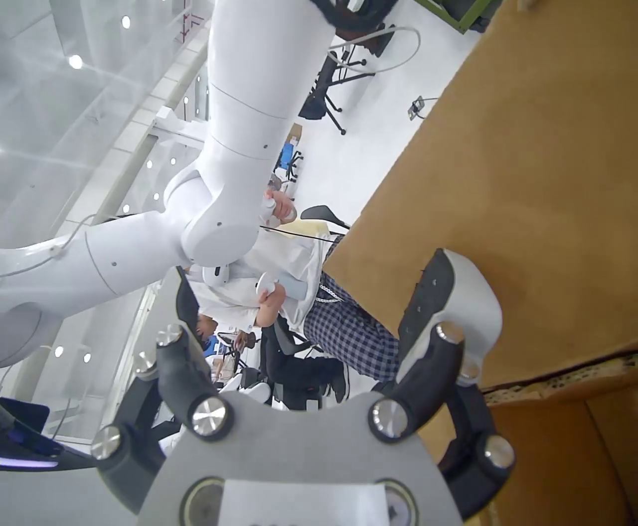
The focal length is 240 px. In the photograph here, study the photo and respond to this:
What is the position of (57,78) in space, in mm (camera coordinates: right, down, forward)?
(-3708, -2631, 3153)

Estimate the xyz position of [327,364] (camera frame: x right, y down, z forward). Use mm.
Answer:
(117, 674, 1445)

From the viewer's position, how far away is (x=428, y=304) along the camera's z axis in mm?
84

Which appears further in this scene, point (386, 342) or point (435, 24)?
point (435, 24)

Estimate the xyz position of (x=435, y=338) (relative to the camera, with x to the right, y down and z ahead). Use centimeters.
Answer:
(3.8, 2.5, 6.9)

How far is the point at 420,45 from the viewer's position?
58.14 inches

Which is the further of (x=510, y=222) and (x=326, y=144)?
(x=326, y=144)

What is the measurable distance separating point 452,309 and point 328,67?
8.753 feet

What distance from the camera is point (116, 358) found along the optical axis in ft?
10.161

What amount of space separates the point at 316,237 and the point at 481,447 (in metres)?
0.791

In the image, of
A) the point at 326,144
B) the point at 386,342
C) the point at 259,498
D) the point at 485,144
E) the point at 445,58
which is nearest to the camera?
the point at 259,498

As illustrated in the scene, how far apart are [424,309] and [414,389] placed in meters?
0.032

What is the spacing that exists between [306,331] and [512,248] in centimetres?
79.4

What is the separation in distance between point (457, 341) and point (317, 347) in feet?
2.942

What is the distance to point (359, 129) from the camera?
208.4 cm

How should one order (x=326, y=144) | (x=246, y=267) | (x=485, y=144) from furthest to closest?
(x=326, y=144) → (x=246, y=267) → (x=485, y=144)

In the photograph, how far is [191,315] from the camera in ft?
0.327

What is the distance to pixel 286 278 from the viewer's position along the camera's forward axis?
2.734 ft

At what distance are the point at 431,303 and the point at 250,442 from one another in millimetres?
69

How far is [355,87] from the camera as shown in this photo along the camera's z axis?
7.525 ft

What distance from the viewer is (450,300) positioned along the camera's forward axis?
75 millimetres

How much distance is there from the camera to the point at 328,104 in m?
2.553

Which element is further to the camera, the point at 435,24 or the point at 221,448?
the point at 435,24
